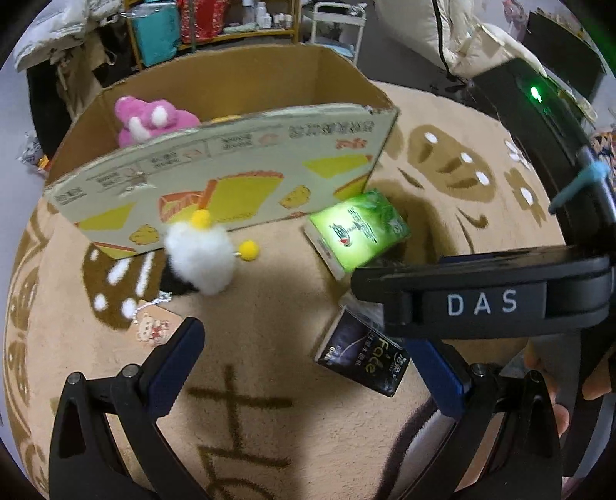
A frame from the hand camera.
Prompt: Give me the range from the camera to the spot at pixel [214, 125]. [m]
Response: 0.101

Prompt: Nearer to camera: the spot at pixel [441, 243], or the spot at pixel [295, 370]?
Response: spot at pixel [295, 370]

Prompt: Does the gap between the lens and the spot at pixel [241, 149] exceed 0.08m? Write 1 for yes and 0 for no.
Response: 1

